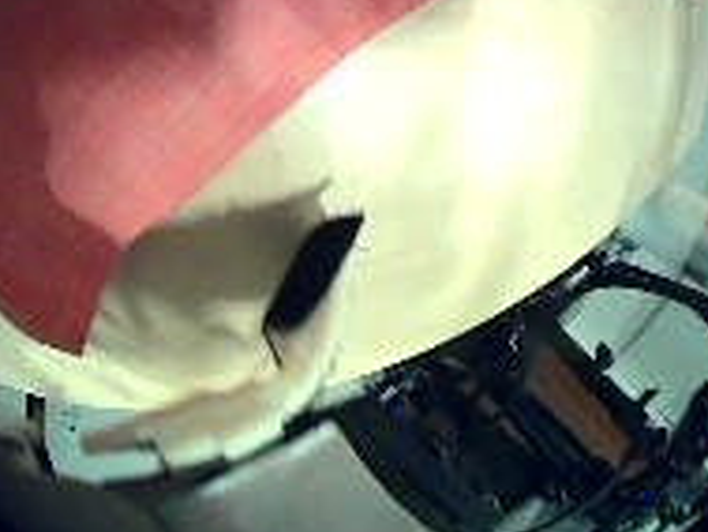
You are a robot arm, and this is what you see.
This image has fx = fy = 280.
> Find which of the spot at pixel (365, 327) and the spot at pixel (432, 342) lies farther from the camera. Tell me briefly.
The spot at pixel (432, 342) is deeper.
> I need to know if the spot at pixel (267, 357) is closer than 3 inches to the camera. Answer yes or no.
no
> How much distance separates the camera from the spot at pixel (526, 133)? Tell me briefly.
That's 2.9 inches.
> Depth reading at the spot at pixel (496, 301)? Tell me briefly.
I'd say 5.6 inches.
> For the log: distance between the spot at pixel (526, 133) and the spot at pixel (496, 301)? Tell me briefly.
Around 3.6 inches, point to point.
> Camera distance of the spot at pixel (503, 5)? Tell me briefly.
I'd say 1.7 inches.
> What is the distance between the camera and the spot at pixel (470, 241)? Tell me briefly.
I'd estimate 3.8 inches.
